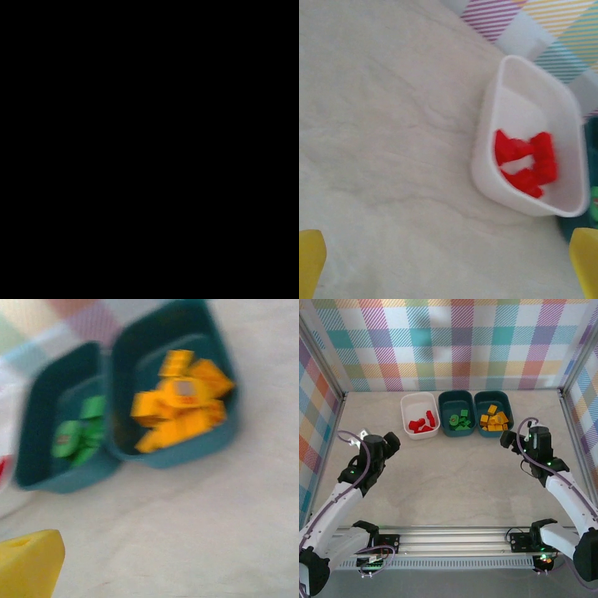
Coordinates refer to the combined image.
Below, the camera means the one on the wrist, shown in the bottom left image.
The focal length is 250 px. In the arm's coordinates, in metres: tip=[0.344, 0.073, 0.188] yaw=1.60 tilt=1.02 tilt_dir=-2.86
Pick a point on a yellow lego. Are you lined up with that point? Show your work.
Yellow lego: at (172, 402)
Spot straight below the gripper: (254, 567)
Offset right in the picture ≈ -0.058 m
Offset up in the picture ≈ 0.174 m
Picture right, in the arm's axes = (cos(yaw), sin(yaw)) = (cos(1.60), sin(1.60)) = (-0.029, 1.000)
Picture up, in the arm's axes = (-sin(yaw), cos(yaw)) = (-1.000, -0.029)
Move = offset right · picture right + offset up · picture up = -0.058 · (-0.029, 1.000) + 0.174 · (-1.000, -0.029) = (-0.172, -0.063) m
New position = tip + move = (0.344, 0.073) + (-0.172, -0.063) = (0.172, 0.010) m
Distance to move = √((-0.172)² + (-0.063)²) = 0.183 m
Lined up (within 0.02 m)? 0.183 ≥ 0.02, so no
